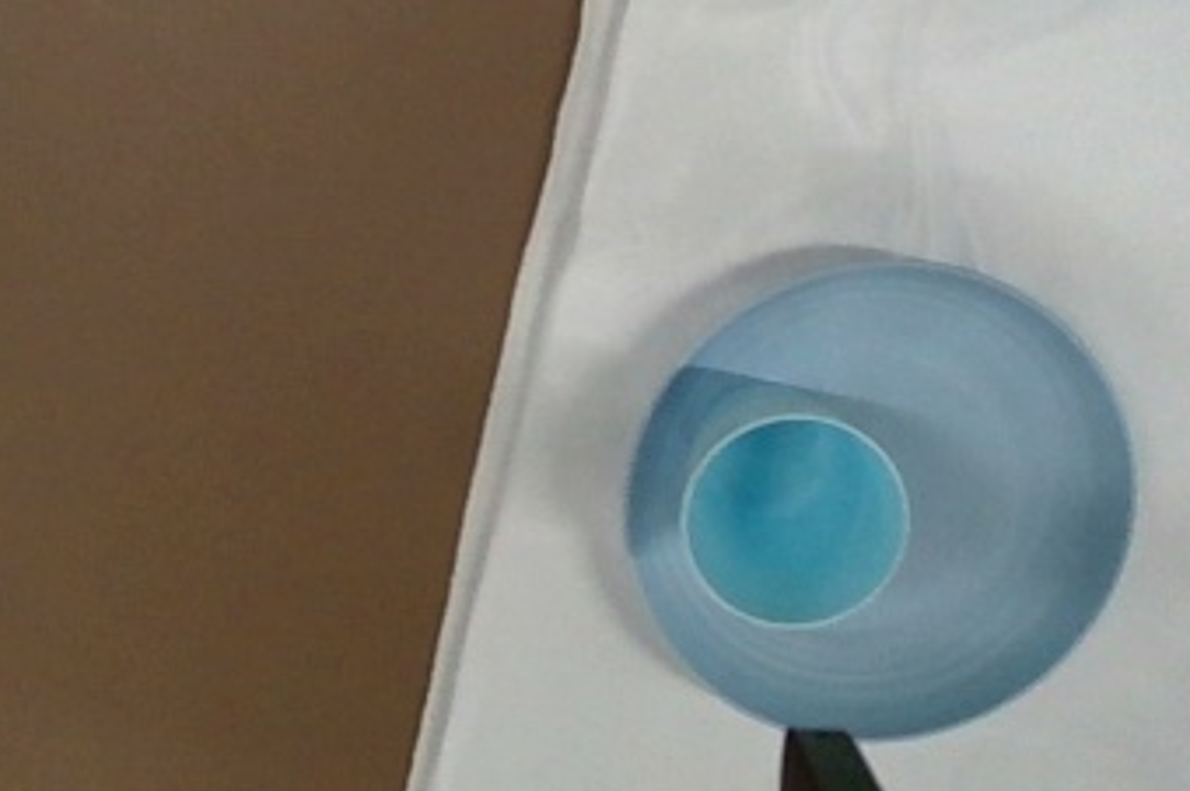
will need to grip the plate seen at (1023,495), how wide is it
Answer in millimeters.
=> 201 mm
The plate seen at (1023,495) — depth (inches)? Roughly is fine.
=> 21 in
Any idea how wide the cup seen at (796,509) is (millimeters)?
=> 91 mm
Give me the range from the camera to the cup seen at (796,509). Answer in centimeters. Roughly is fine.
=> 54 cm
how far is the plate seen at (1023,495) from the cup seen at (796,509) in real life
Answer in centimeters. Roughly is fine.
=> 9 cm
